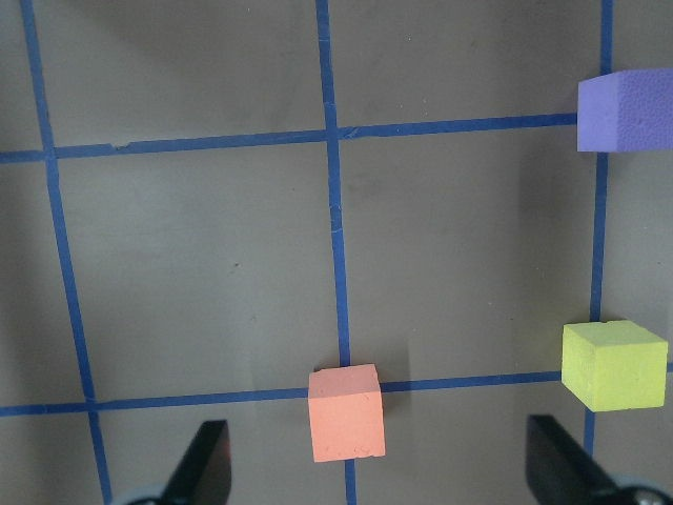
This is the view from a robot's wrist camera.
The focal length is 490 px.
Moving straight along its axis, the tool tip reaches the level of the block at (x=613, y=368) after 9 in.
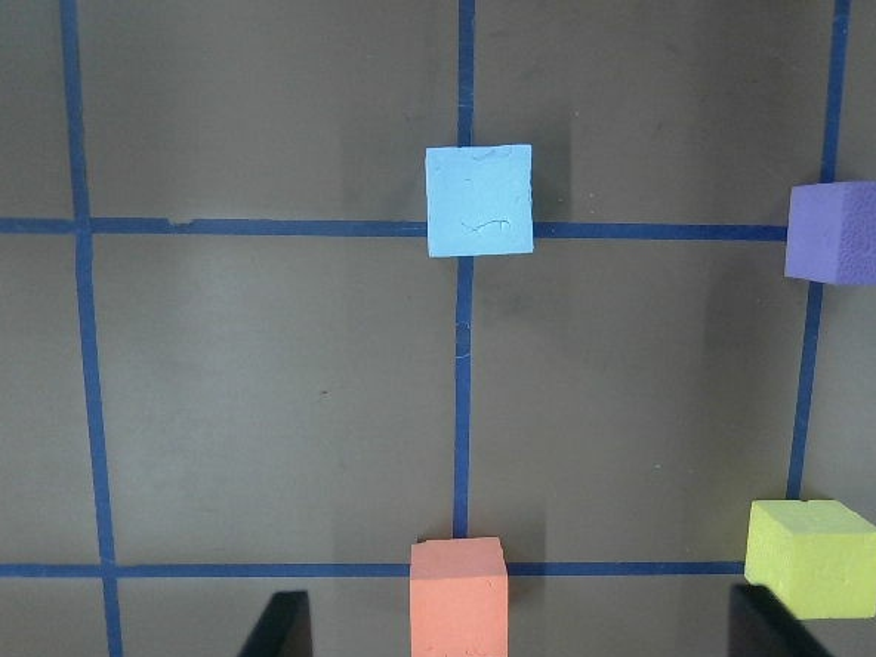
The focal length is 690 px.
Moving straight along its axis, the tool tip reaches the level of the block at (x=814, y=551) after 10 in.
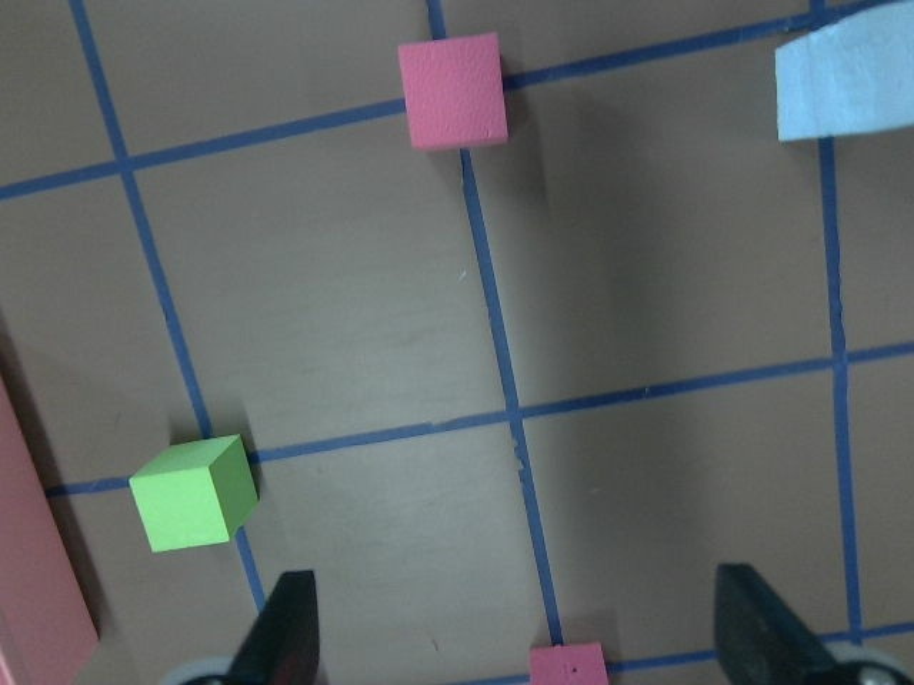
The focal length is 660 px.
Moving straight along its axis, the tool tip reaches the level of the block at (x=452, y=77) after 10 in.
